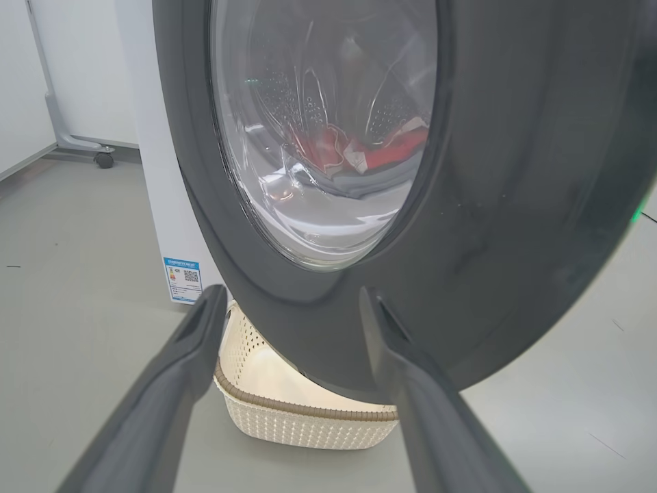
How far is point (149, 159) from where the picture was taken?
16.3 in

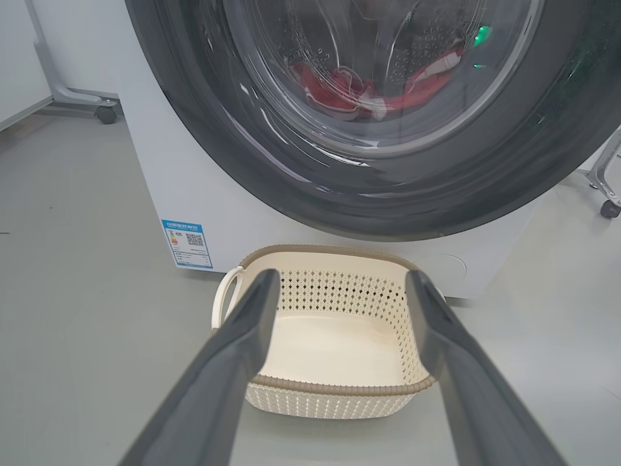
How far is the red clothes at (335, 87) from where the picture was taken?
14.9 in

